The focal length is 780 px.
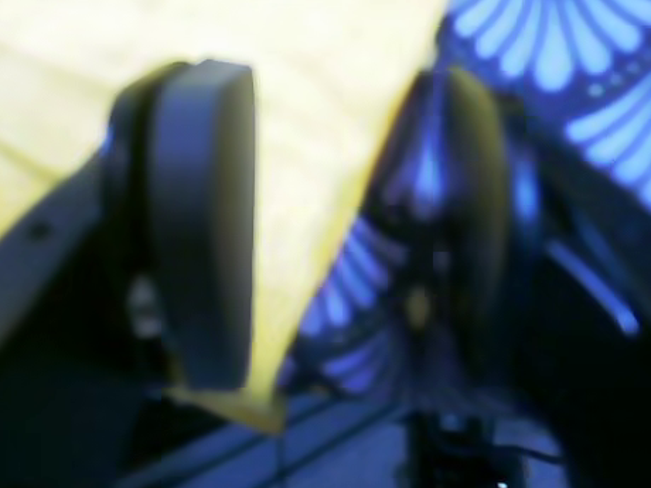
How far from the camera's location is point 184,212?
3.38 inches

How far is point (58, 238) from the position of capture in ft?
0.275

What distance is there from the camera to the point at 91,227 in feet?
0.278

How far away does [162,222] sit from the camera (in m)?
0.086
